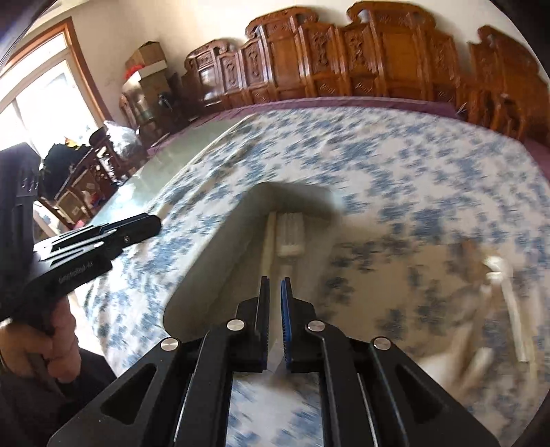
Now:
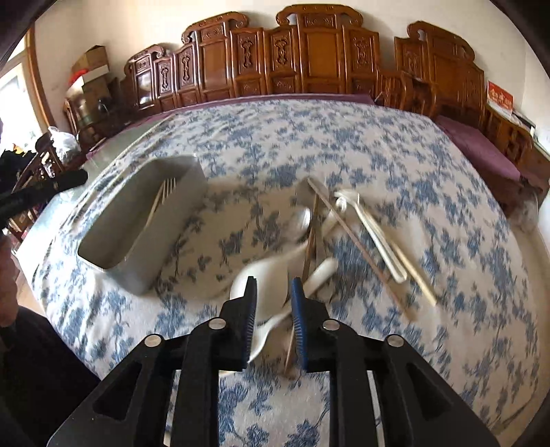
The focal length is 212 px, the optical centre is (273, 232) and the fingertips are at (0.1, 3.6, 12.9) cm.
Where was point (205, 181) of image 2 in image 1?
[340, 222]
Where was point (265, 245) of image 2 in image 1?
[430, 329]
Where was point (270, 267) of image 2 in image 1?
[445, 364]
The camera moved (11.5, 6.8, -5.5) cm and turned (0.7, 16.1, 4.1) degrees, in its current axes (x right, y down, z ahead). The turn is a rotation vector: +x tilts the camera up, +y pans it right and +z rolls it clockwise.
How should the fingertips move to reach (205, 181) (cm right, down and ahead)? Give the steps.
Match in image 1: (340, 222)
Lens distortion: too large to triangulate
Depth ≈ 30.5 cm
Right of the camera ≈ -10.4 cm
Down from the camera ≈ -7.7 cm
From the fingertips = (right, down, depth) − fingertips = (-10.4, -7.7, 30.5) − (0.1, 3.6, 12.9) = (-10.5, -11.3, 17.6) cm
If I closed now, would that point be between the fingertips? no
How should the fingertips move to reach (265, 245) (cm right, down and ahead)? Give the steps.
Match in image 1: (430, 329)
Lens distortion: too large to triangulate
Depth ≈ 23.3 cm
Right of the camera = (x − centre x) × depth ÷ focal length = (265 − 273) × 23.3 ÷ 212 = -0.9 cm
Down from the camera = (y − centre y) × depth ÷ focal length = (245 − 232) × 23.3 ÷ 212 = 1.4 cm
From the fingertips = (right, down, depth) − fingertips = (-0.9, 1.4, 23.3) − (0.1, 3.6, 12.9) = (-1.0, -2.2, 10.4) cm
If I closed now, would that point be between the fingertips? no
